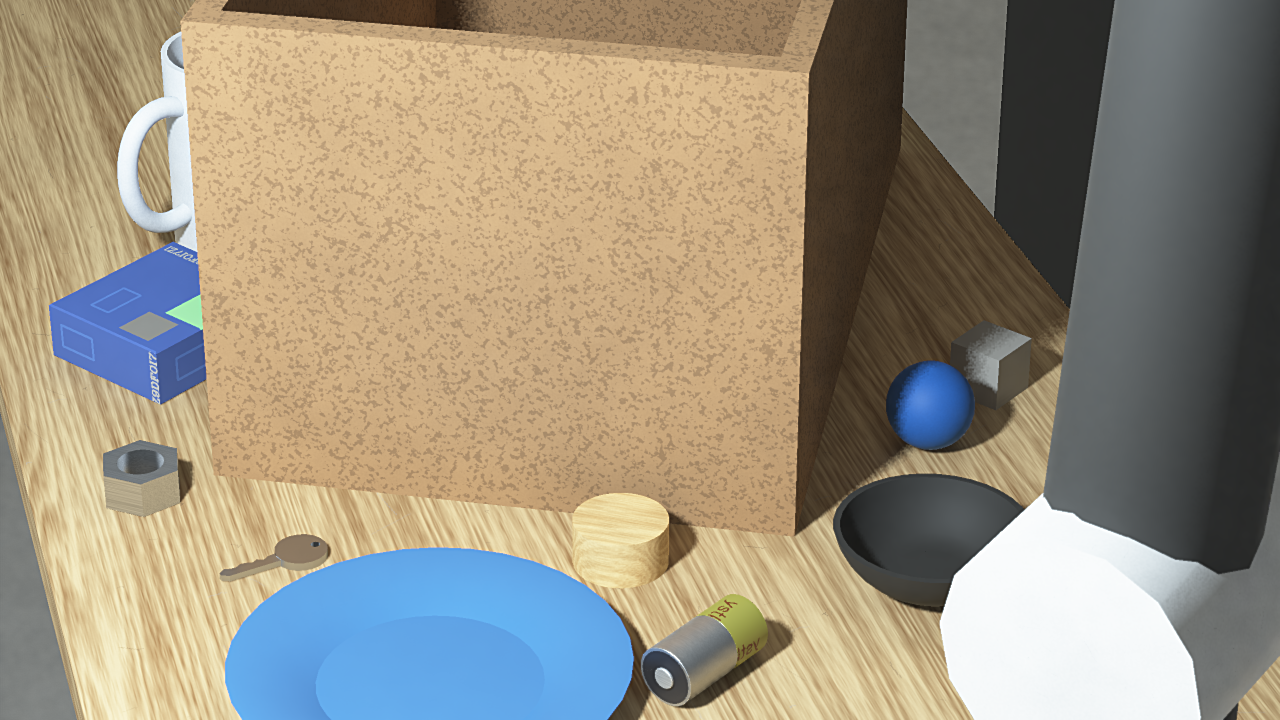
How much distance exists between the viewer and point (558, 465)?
1.44 metres

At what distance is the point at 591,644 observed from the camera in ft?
4.41

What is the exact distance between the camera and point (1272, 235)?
0.96m

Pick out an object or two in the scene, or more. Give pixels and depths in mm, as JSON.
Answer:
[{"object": "cylinder", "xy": [620, 540], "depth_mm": 1393}, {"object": "key", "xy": [284, 556], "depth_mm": 1413}]

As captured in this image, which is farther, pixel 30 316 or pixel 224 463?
pixel 30 316

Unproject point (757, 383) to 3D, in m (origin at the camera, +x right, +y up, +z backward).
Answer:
(0.049, -0.010, -1.400)

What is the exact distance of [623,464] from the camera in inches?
56.40

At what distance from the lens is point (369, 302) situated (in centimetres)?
141.6

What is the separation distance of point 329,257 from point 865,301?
31.6cm

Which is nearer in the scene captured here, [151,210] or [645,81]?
[645,81]

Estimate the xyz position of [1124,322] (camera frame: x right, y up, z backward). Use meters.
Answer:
(0.143, 0.011, -0.985)

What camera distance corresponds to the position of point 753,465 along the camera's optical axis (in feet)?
4.66

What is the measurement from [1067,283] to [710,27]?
52.3 centimetres

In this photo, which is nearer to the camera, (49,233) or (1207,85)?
(1207,85)

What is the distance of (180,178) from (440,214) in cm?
28.1

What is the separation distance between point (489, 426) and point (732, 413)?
0.11 m

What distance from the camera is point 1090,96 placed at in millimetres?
2094

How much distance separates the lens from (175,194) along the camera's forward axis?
1639mm
